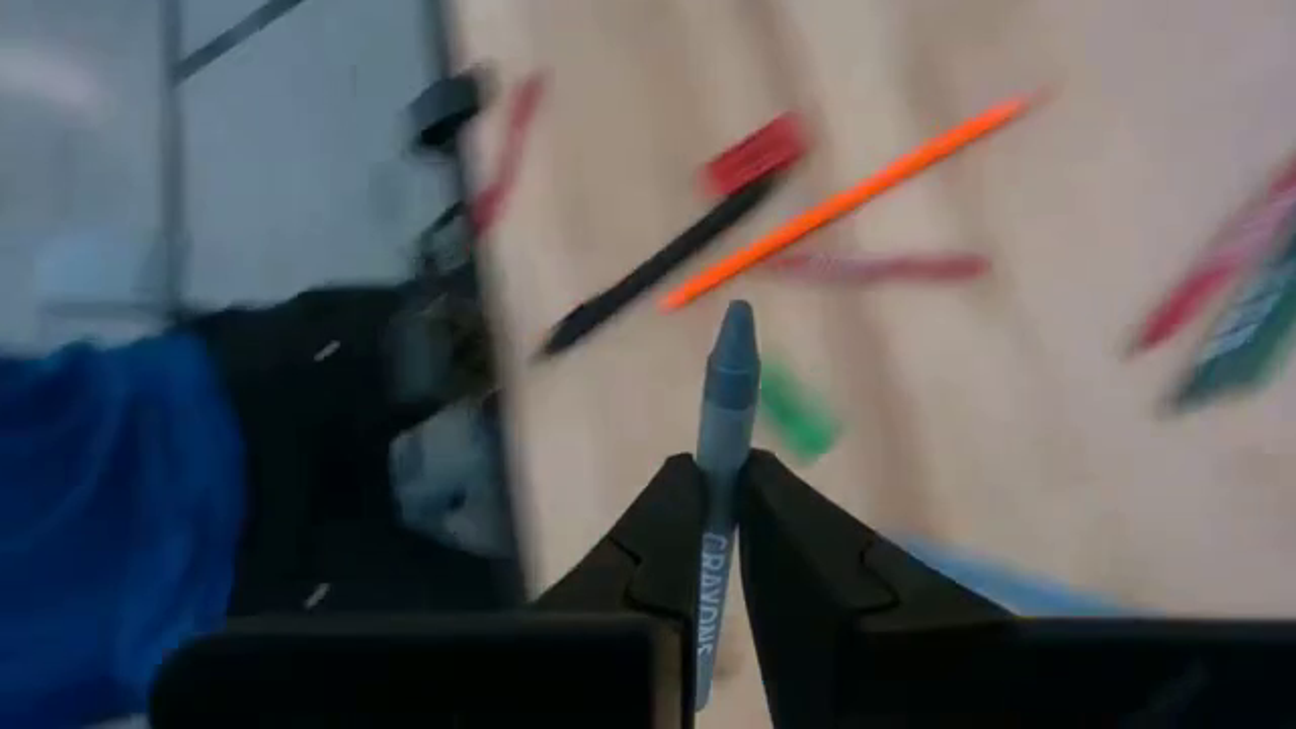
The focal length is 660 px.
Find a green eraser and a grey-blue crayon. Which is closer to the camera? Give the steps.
Green eraser: pixel (794, 412), depth ≈ 27.4 cm
Grey-blue crayon: pixel (732, 385), depth ≈ 9.4 cm
Compare the depths: 9.4 < 27.4
Closer to the camera: grey-blue crayon
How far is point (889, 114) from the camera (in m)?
0.276
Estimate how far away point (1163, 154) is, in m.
0.233
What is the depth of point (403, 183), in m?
1.478
